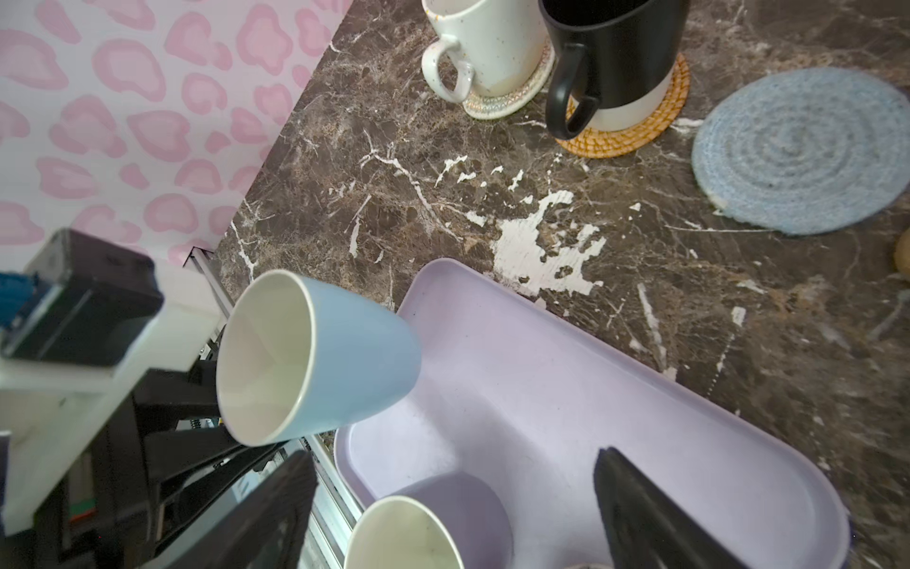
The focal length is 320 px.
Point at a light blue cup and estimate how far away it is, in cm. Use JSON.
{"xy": [334, 359], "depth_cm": 15.7}
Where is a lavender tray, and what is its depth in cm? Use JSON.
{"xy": [541, 395], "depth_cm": 24.7}
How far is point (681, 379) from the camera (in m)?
0.211
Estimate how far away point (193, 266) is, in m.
0.577
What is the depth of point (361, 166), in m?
0.416
